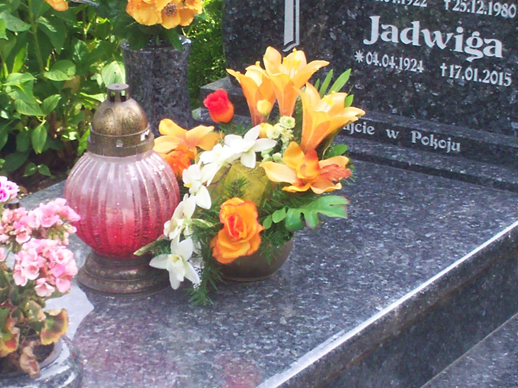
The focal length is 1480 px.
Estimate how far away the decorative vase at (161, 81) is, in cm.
313.5
